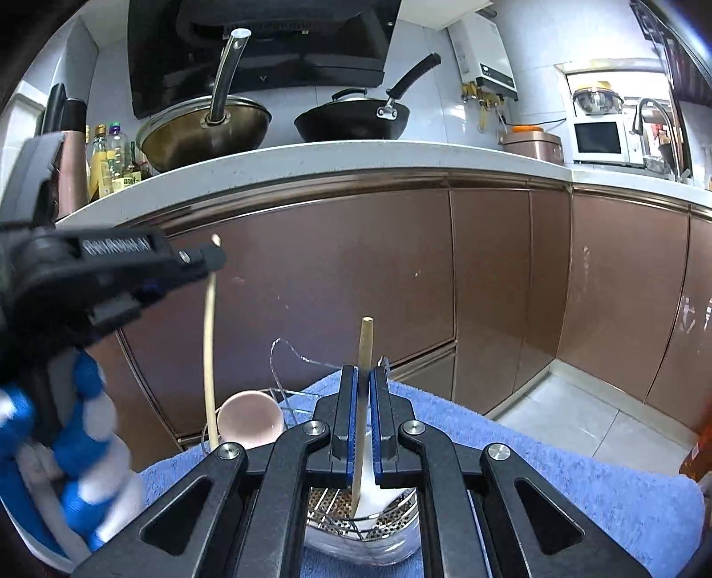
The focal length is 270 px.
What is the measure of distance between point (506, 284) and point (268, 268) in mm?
519

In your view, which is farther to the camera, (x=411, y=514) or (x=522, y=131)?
(x=522, y=131)

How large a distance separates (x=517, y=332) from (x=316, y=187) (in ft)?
2.065

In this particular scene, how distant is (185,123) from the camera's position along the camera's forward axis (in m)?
0.356

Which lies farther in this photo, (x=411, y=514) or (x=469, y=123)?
(x=469, y=123)

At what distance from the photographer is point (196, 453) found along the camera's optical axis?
26.9 centimetres

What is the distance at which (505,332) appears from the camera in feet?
2.087

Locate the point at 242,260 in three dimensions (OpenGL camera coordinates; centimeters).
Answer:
(-15.5, 5.5, -32.7)

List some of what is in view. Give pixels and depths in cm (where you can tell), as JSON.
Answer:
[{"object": "perforated metal utensil holder", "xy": [363, 518]}, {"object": "white spoon", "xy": [370, 489], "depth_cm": 14.8}, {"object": "blue towel", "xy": [556, 480]}]

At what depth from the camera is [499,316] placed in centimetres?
60.4

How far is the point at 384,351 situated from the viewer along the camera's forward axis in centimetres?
47.1

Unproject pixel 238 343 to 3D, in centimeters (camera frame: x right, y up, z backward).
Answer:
(-17.4, -5.8, -35.5)

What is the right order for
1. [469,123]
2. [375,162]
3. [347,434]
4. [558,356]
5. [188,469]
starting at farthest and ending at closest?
[469,123] → [558,356] → [375,162] → [188,469] → [347,434]

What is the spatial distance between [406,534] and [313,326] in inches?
12.27

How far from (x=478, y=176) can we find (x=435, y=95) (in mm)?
856

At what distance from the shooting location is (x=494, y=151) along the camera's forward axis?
45.1cm

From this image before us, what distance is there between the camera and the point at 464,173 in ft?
1.450

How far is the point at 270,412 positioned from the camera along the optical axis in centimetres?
17.7
